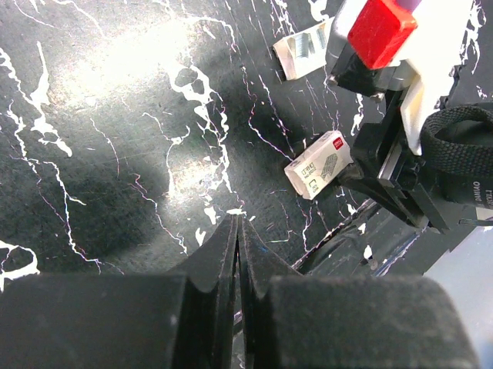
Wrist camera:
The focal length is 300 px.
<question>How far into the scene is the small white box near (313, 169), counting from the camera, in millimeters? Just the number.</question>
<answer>243</answer>
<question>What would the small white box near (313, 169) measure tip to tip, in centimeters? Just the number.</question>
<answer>5.7</answer>
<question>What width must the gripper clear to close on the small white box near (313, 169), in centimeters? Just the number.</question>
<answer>3.2</answer>
